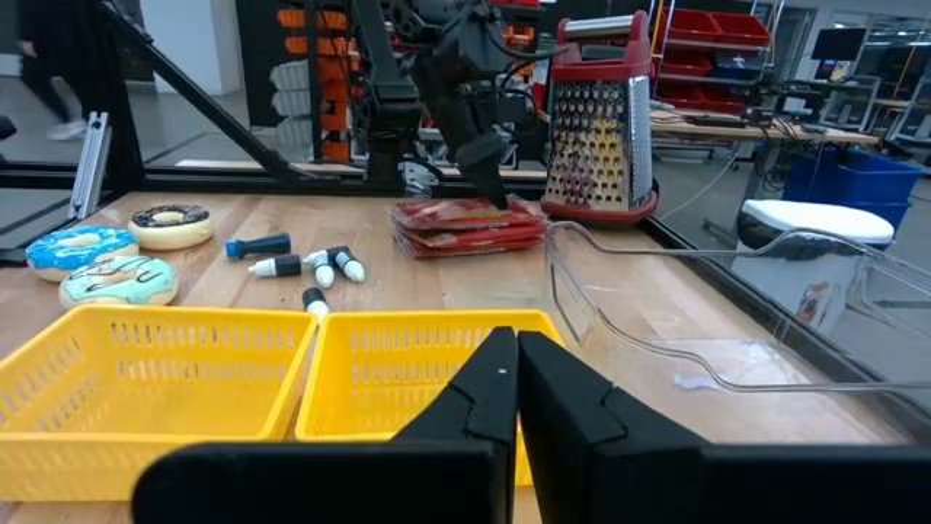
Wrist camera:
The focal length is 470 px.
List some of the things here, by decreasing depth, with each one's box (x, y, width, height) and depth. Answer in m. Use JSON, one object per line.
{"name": "red plastic bin", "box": [656, 83, 50, 26], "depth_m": 4.385}
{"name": "red plastic bin", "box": [662, 49, 51, 28], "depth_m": 4.379}
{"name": "computer monitor", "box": [812, 28, 54, 33], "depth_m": 4.367}
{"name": "red plastic bin", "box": [710, 12, 61, 35], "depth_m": 4.293}
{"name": "red plastic bin", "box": [660, 9, 62, 33], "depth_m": 4.231}
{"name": "blue plastic bin", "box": [783, 182, 128, 49], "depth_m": 2.643}
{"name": "blue plastic bin", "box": [788, 150, 134, 55], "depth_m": 2.465}
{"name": "metal box grater", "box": [543, 12, 115, 211], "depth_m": 0.609}
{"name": "frosted toy donut", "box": [128, 204, 84, 46], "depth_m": 0.498}
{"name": "white black small bottle", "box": [327, 246, 38, 36], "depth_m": 0.483}
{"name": "white black small bottle", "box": [303, 250, 32, 38], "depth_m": 0.471}
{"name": "clear plastic container", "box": [546, 223, 385, 221], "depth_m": 0.428}
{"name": "frosted toy donut", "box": [26, 226, 112, 56], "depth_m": 0.416}
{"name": "white black small bottle", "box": [303, 287, 27, 35], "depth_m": 0.403}
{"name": "frosted toy donut", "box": [60, 256, 119, 53], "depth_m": 0.388}
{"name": "yellow plastic basket", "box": [295, 310, 268, 176], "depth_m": 0.323}
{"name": "yellow plastic basket", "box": [0, 306, 316, 195], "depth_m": 0.301}

